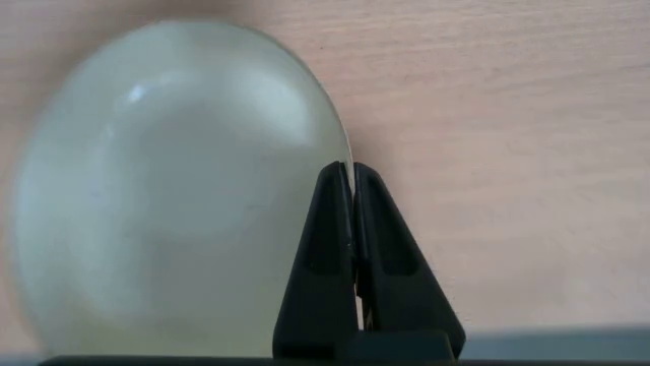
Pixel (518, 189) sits 15.0 cm from the camera.
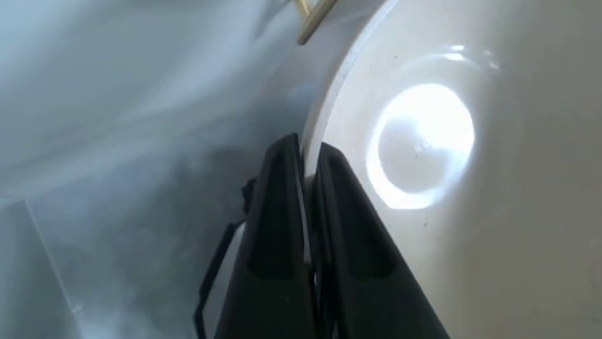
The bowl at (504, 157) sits 18.3 cm from the camera.
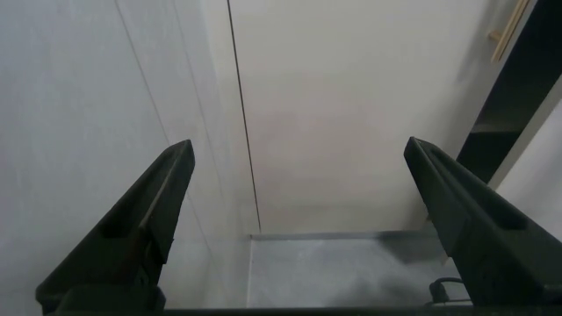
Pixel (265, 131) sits 48.1 cm from the camera.
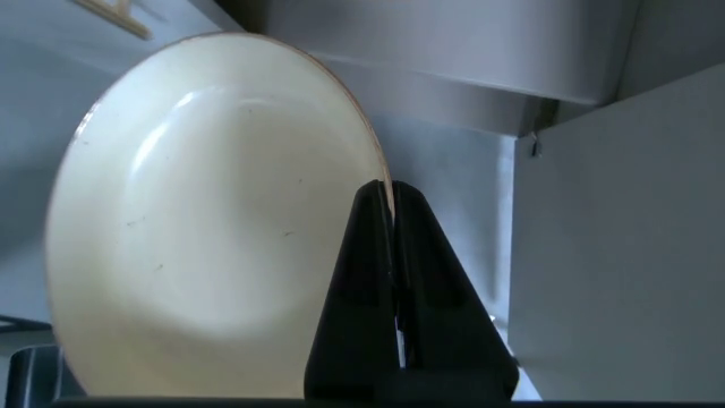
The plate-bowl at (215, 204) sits 16.8 cm from the camera.
